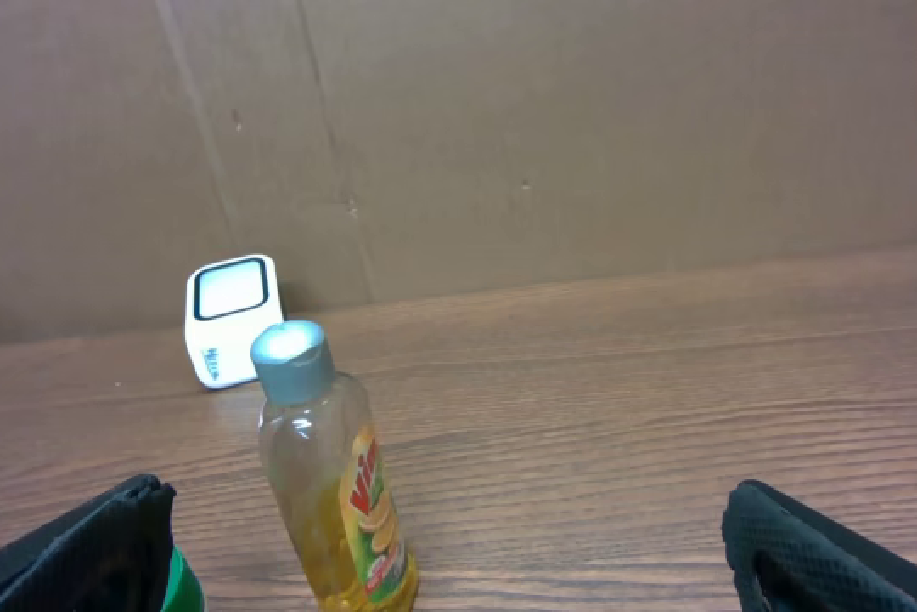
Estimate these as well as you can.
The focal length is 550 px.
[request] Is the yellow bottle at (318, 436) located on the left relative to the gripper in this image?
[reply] Yes.
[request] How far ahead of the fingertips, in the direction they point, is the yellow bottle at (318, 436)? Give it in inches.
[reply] About 4.4 inches.
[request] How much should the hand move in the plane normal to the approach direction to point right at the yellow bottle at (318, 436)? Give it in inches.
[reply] Left: 2.4 inches, down: 2.9 inches.
